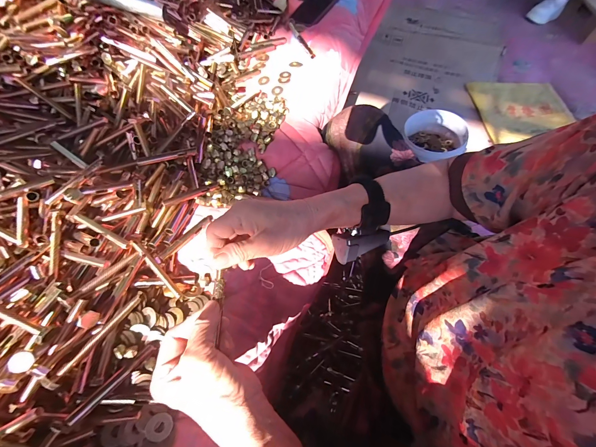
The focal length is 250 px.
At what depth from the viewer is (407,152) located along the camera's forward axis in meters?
0.41

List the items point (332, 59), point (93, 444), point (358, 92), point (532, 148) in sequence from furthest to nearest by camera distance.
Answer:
1. point (358, 92)
2. point (332, 59)
3. point (93, 444)
4. point (532, 148)

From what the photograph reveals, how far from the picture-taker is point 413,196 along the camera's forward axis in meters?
0.30

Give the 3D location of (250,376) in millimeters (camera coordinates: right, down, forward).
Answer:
(-44, 142, 235)

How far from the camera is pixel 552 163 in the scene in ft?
0.68

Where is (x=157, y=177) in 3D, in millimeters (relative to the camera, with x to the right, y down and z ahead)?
(-210, -69, 379)

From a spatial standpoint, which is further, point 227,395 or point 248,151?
point 248,151

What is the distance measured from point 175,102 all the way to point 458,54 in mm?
1613

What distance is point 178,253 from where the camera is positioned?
1.170 ft

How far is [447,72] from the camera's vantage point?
1334 millimetres

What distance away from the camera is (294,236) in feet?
0.85

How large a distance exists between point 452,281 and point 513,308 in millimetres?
71

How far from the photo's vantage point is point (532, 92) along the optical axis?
124.5 centimetres

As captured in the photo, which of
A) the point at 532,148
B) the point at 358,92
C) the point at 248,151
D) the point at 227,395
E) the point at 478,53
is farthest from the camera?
the point at 478,53

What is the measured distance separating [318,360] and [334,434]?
1.086ft

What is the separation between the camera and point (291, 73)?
535 millimetres

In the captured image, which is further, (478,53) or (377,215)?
(478,53)

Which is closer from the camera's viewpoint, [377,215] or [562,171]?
[562,171]

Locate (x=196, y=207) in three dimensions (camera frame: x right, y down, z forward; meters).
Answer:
(-0.155, -0.025, 0.389)

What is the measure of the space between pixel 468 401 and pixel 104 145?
551 millimetres

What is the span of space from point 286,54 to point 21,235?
55.8 centimetres

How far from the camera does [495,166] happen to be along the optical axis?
0.837 ft

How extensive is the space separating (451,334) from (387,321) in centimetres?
11.5
